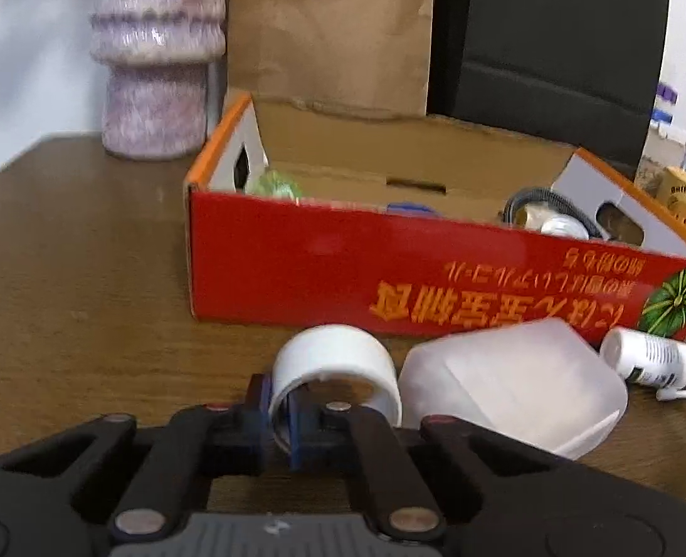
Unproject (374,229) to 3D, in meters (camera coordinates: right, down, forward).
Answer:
(0.014, -0.021, 0.201)

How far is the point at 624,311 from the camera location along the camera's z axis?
0.797 ft

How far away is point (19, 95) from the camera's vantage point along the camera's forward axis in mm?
445

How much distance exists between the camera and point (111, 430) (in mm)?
81

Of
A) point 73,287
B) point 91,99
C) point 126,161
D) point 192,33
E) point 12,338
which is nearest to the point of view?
point 12,338

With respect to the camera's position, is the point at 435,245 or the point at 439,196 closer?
the point at 435,245

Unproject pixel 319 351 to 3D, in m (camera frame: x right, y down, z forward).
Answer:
(-0.007, 0.023, 0.146)

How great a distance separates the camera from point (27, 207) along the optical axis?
0.300 meters

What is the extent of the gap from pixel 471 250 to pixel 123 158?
0.349 meters

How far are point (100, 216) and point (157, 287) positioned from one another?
0.105 m

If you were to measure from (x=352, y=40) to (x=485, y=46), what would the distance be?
129 mm

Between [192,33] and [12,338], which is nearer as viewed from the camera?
[12,338]

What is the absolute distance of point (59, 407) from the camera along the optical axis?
0.533 ft

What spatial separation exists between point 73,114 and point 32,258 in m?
0.321

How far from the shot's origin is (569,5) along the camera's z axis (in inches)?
14.64

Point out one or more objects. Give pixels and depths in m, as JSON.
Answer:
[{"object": "white tape roll", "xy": [335, 372], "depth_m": 0.139}, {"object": "red cardboard box", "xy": [407, 284], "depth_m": 0.219}, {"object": "frosted plastic container", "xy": [514, 385], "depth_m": 0.163}, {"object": "small white spray bottle", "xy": [658, 363], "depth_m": 0.218}, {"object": "wooden table", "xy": [31, 303], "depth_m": 0.212}]

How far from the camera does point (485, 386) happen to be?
0.158 m

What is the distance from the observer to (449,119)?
1.396 ft
